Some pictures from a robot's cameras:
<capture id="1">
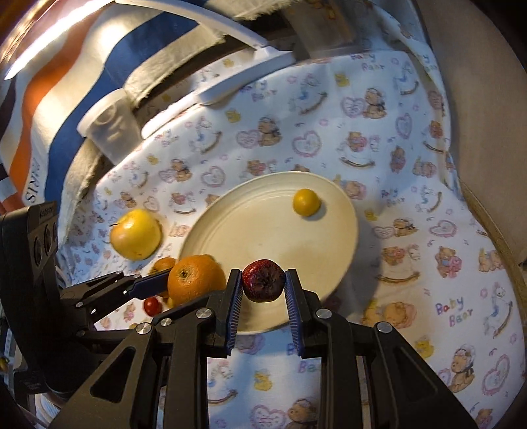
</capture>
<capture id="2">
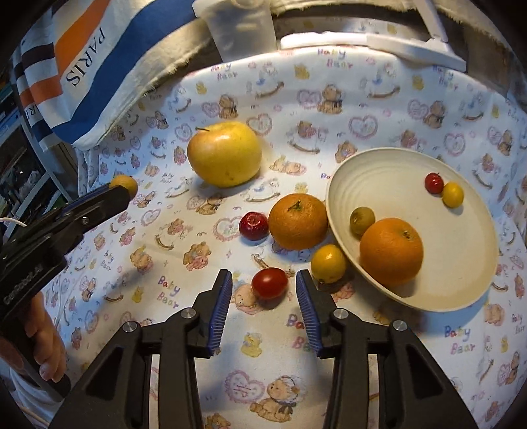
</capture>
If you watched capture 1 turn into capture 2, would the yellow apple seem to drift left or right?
right

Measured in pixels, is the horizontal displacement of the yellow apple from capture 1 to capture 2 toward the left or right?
right

